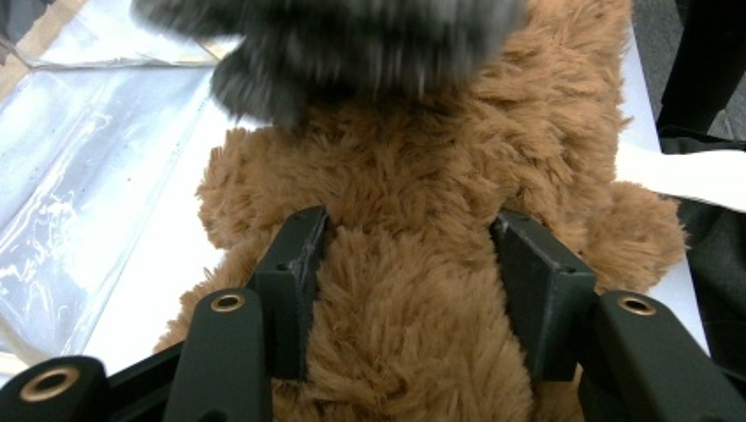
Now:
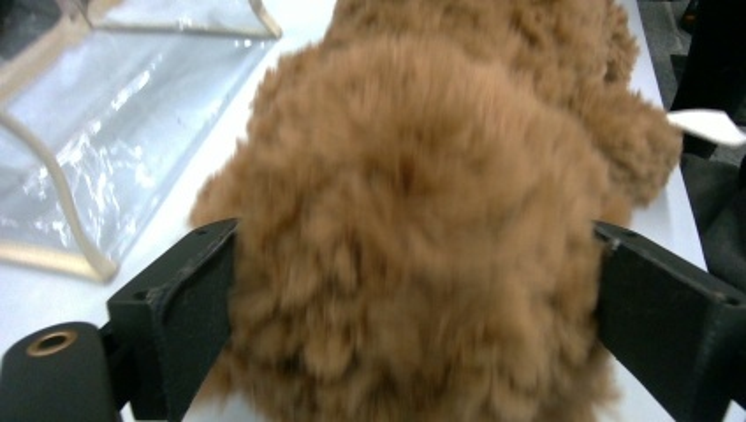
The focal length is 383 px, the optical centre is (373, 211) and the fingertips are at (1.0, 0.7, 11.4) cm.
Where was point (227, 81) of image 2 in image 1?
[179, 123]
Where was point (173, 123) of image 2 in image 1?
[124, 181]
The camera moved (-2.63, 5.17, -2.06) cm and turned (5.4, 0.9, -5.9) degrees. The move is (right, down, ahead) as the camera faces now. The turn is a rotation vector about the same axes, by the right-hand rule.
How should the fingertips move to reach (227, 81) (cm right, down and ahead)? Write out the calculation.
Same point in image 1: (179, 123)
Lens distortion: small
Without the rotation = (179, 123) rotated by (-5.4, -0.9, 5.9) degrees = (183, 140)
Disparity in y = 140 - 81 = 59 px
Pixels from centre = 140 - 211 = -71 px
Depth = (focal length × move down - pixels from centre × move ahead) / disparity = (383 × 5.17 - (-71) × (-2.06)) / 59 = (1980.11 - 146.26) / 59 = 1833.85 / 59 = 31.1 cm
Right of the camera = (x - centre x) × depth / focal length = (227 - 373) × 31.1 / 383 = -11.9 cm
Down from the camera = (y - centre y) × depth / focal length = (81 - 211) × 31.1 / 383 = -10.6 cm
Offset = (right, down, depth) - fingertips = (-11.9, -10.6, 31.1) - (1.0, 0.7, 11.4) = (-12.9, -11.3, 19.7) cm
Between the fingers? no
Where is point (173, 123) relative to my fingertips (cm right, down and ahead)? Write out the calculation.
Same point in image 1: (124, 181)
Lens distortion: small
Without the rotation = (124, 181) rotated by (-5.4, -0.9, 5.9) degrees = (119, 191)
Disparity in y = 191 - 123 = 68 px
Pixels from centre = 191 - 211 = -20 px
Depth = (focal length × move down - pixels from centre × move ahead) / disparity = (383 × 5.17 - (-20) × (-2.06)) / 68 = (1980.11 - 41.2) / 68 = 1938.91 / 68 = 28.5 cm
Right of the camera = (x - centre x) × depth / focal length = (173 - 373) × 28.5 / 383 = -14.9 cm
Down from the camera = (y - centre y) × depth / focal length = (123 - 211) × 28.5 / 383 = -6.5 cm
Offset = (right, down, depth) - fingertips = (-14.9, -6.5, 28.5) - (1.0, 0.7, 11.4) = (-15.9, -7.2, 17.1) cm
Between the fingers? no
